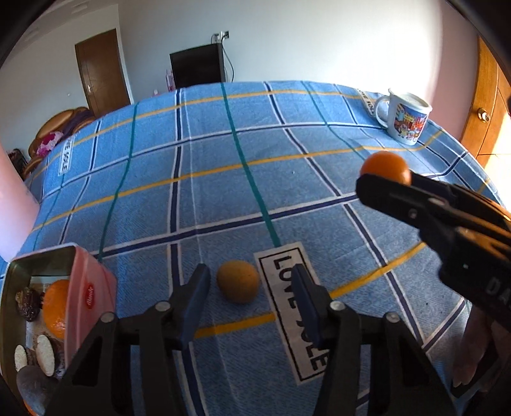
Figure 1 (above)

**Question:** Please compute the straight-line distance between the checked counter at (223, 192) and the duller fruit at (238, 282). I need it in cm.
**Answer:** The 3D distance between the checked counter at (223, 192) and the duller fruit at (238, 282) comes to 9.7 centimetres.

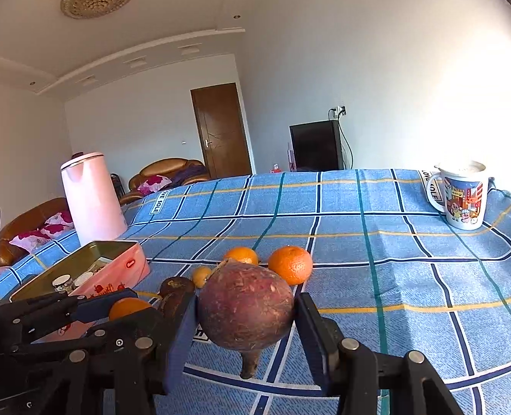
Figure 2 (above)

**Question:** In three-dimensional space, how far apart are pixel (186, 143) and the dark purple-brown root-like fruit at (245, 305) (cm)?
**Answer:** A straight line from pixel (186, 143) to the dark purple-brown root-like fruit at (245, 305) would be 451.8 centimetres long.

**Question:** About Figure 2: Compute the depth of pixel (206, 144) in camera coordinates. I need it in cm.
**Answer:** Along the camera's viewing axis, pixel (206, 144) is 439.0 centimetres out.

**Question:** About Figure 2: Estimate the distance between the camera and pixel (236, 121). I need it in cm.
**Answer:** The photo places pixel (236, 121) at a depth of 445.2 centimetres.

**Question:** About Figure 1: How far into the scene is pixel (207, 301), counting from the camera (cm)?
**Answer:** Looking through the camera, pixel (207, 301) is about 11.6 centimetres away.

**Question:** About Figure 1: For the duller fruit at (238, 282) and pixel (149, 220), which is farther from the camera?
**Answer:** Ranking the duller fruit at (238, 282) and pixel (149, 220) by depth, the farther comes out as pixel (149, 220).

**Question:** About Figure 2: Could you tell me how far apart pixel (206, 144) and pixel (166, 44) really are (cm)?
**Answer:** Going straight from pixel (206, 144) to pixel (166, 44) covers 211.8 centimetres.

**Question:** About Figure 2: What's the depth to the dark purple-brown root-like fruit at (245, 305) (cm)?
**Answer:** From where the picture was taken, the dark purple-brown root-like fruit at (245, 305) is about 9.2 centimetres away.

